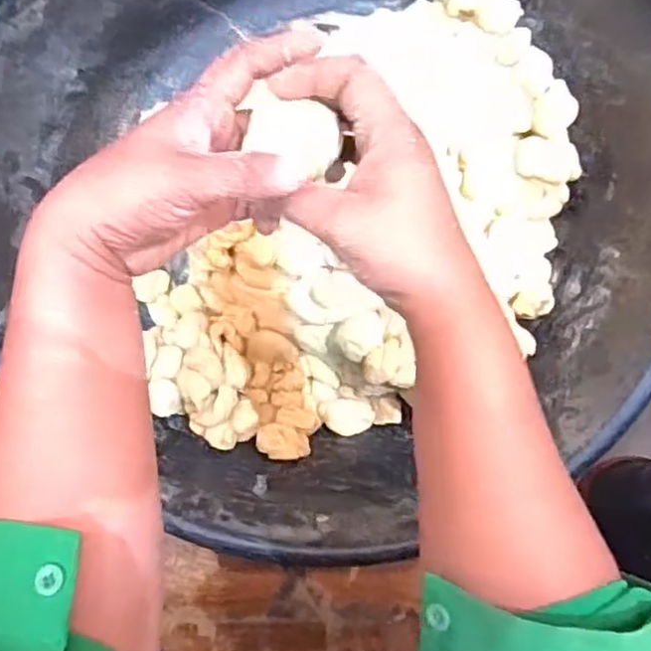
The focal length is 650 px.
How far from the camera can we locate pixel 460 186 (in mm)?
569

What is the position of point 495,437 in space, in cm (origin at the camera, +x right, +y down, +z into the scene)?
(7.7, 5.1, 30.0)

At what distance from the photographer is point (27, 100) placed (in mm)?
517

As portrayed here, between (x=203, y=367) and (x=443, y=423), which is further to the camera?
(x=203, y=367)

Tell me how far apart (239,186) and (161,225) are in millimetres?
40

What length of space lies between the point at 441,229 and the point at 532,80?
0.33 m

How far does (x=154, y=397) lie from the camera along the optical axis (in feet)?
1.84

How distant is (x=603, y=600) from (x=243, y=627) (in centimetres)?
48.3

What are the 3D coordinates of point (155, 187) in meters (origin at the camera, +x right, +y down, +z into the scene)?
(-0.076, -0.061, 0.289)

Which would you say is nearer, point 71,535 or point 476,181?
point 71,535

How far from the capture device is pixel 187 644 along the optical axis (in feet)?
2.21

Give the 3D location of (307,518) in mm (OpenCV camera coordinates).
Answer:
(-15, 156, 525)

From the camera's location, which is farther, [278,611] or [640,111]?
[278,611]

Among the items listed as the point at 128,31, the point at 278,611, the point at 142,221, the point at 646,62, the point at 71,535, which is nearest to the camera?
the point at 71,535

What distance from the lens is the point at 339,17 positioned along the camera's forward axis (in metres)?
0.60

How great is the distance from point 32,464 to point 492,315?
0.716ft

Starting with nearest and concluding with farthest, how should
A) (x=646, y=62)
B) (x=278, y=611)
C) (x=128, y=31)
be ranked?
1. (x=646, y=62)
2. (x=128, y=31)
3. (x=278, y=611)

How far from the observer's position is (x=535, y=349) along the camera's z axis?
0.58 meters

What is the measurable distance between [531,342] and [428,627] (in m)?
0.34

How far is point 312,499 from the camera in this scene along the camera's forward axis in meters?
0.55

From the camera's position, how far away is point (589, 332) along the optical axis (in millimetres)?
550

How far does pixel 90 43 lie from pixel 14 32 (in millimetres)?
78

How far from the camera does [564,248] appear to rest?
60.6cm
